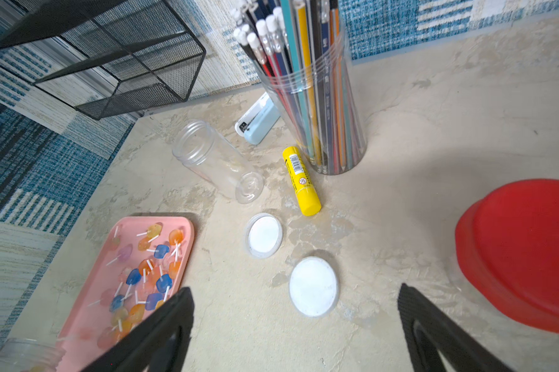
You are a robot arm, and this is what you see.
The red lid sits 4.7 inches from the gripper's fingertips.
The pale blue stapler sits 12.1 inches from the gripper's fingertips.
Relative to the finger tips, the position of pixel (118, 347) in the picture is lower.
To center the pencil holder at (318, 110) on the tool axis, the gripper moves 0.7 inches right and 2.2 inches up.
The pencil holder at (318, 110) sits 6.2 inches from the gripper's fingertips.
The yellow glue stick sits 7.3 inches from the gripper's fingertips.
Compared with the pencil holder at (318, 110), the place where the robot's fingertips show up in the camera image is lower.
